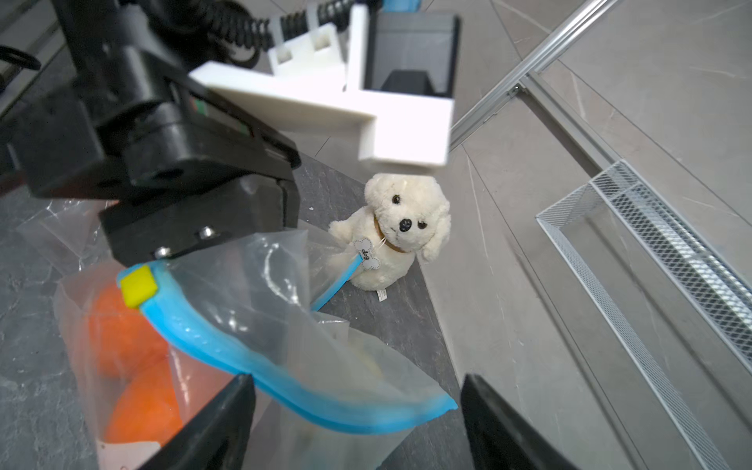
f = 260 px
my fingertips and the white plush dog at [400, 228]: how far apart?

289 mm

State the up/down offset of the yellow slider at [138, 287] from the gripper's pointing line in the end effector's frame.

27 mm up

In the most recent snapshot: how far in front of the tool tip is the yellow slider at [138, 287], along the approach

17 mm

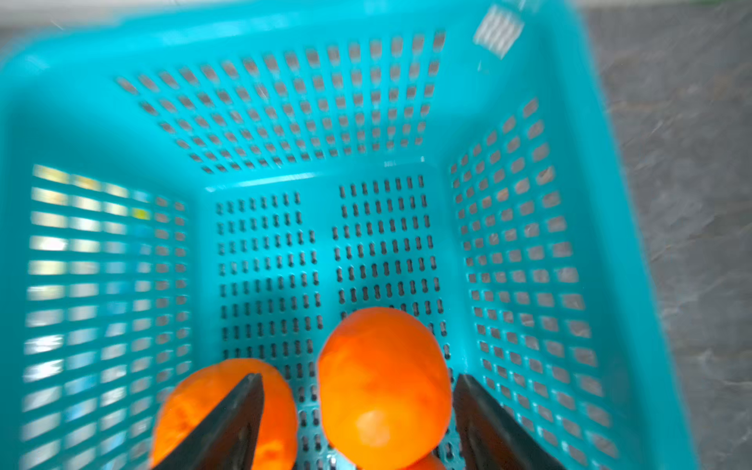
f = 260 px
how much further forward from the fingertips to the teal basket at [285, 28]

78 mm

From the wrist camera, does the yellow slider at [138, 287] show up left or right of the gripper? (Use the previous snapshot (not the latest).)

Left

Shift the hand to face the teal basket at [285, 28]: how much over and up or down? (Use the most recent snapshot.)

36 mm to the left; 112 mm up

